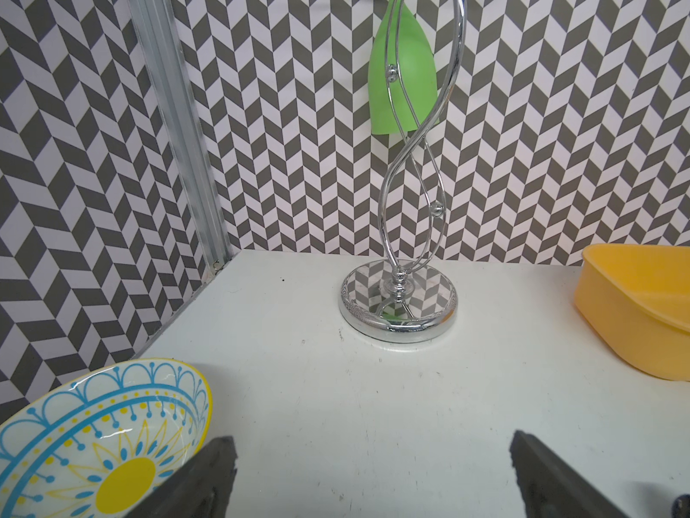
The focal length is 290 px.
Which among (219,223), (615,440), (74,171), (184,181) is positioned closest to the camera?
(615,440)

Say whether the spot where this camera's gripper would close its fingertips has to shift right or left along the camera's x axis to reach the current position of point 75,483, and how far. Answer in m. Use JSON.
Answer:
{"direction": "left", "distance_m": 0.177}

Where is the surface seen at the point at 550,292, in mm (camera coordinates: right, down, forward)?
(287, 44, 390)

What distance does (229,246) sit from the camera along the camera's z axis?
521 mm

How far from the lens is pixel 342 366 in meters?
0.29

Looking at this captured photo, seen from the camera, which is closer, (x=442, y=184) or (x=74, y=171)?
(x=74, y=171)

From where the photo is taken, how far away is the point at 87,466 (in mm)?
193

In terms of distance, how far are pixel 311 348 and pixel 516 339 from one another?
0.23m

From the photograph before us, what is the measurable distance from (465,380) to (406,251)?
0.24 metres

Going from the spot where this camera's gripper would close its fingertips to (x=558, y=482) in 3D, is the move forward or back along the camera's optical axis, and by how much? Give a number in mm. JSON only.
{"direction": "back", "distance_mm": 30}

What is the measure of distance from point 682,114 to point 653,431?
1.189 feet

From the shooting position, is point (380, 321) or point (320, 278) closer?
point (380, 321)

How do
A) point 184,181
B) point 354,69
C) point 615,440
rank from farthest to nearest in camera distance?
point 184,181, point 354,69, point 615,440

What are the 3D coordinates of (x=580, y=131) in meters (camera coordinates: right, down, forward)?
(0.304, -0.154, 0.370)

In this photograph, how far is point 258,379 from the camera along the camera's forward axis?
0.924 feet

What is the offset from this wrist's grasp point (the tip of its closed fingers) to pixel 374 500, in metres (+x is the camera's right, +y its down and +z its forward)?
(0.015, 0.099, 0.098)

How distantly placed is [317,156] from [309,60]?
0.11 metres

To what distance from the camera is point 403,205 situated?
0.44 metres

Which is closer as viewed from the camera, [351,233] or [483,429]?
[483,429]

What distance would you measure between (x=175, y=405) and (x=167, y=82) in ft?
1.24

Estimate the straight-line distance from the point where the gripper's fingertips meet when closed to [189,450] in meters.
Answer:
0.17

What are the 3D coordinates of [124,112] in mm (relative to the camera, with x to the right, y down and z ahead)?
(-255, -157, 364)

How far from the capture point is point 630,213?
40.1 cm

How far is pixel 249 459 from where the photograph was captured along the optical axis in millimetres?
218

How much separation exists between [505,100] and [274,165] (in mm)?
320

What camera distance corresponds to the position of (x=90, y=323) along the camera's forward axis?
32.1 cm

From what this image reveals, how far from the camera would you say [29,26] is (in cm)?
27.5
